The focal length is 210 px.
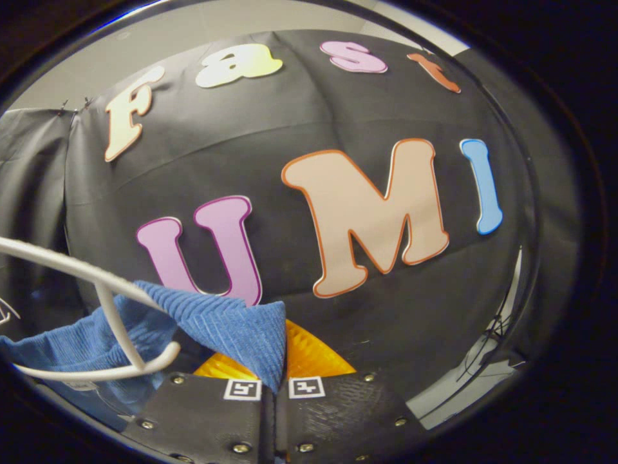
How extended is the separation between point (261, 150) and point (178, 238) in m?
0.272

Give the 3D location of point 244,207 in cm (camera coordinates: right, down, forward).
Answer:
(-12.0, -5.2, 37.0)

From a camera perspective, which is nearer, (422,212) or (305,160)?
(305,160)

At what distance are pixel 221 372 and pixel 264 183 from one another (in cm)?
35.5

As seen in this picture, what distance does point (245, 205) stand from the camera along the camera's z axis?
14.53 inches

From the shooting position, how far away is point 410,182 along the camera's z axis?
1.277 ft

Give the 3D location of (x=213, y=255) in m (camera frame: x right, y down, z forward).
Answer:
(-0.193, 0.055, 0.383)

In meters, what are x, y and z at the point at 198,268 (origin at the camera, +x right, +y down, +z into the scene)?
(-0.232, 0.089, 0.385)

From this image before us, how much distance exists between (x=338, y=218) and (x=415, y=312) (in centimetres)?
33.9

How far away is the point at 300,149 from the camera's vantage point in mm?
370

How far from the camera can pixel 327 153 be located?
0.357 metres

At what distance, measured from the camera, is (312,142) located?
1.222 ft

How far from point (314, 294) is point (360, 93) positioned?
1.808ft

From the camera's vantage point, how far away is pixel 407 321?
43.4 centimetres

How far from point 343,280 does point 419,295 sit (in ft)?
0.707

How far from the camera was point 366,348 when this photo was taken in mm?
429

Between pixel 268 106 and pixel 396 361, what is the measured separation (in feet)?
2.628

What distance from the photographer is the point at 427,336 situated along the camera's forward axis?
437mm

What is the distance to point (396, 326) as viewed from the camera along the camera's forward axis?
43.2 cm

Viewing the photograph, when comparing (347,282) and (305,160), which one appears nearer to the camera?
(305,160)
